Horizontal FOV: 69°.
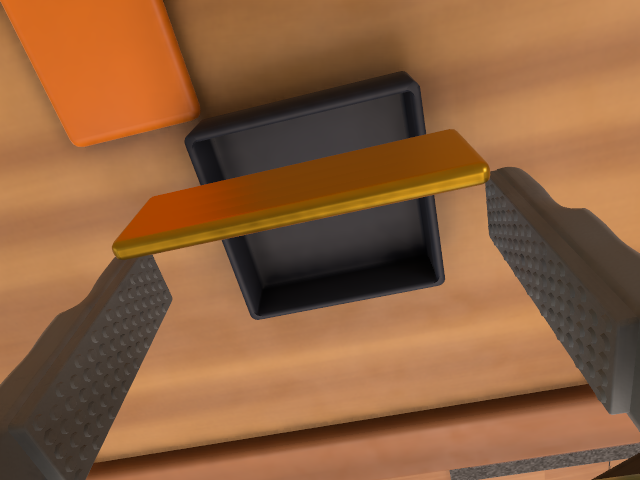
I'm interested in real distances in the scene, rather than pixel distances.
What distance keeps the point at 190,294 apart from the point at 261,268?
1.44 inches

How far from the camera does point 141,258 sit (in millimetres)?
142

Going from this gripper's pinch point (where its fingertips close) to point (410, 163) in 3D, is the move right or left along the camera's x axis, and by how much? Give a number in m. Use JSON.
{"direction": "right", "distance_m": 0.020}

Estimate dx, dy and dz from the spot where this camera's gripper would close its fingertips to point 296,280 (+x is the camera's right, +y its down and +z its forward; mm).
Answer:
(-9, 17, 54)

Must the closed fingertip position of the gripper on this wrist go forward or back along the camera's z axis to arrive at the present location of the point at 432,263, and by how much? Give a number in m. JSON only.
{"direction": "forward", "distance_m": 0.037}

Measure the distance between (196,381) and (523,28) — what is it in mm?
207

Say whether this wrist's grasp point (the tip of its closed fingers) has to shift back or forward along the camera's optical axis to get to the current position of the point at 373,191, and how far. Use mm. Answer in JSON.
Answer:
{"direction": "back", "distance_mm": 52}

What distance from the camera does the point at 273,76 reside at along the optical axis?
6.45 inches

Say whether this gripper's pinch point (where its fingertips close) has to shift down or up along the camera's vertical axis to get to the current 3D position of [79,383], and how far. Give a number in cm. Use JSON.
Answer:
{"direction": "down", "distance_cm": 3.1}

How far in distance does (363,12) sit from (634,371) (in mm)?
129

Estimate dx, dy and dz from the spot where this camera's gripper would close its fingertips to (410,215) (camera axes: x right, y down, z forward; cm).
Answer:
(3.7, -1.0, 4.0)

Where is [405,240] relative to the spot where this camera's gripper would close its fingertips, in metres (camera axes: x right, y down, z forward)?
(0.036, 0.000, 0.045)

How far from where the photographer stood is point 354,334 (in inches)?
8.60

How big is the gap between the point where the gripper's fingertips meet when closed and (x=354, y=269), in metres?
0.055

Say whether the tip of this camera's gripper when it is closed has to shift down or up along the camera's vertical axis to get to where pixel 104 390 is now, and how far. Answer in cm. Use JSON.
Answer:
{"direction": "down", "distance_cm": 3.6}

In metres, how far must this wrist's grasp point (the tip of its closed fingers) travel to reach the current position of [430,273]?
0.059

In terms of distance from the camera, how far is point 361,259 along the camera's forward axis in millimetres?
196

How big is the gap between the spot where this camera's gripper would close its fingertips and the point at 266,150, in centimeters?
4.7

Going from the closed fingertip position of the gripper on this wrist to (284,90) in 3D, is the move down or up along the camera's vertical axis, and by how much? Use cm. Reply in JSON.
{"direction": "up", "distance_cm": 5.3}

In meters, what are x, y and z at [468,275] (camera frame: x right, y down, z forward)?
(0.065, 0.015, 0.203)
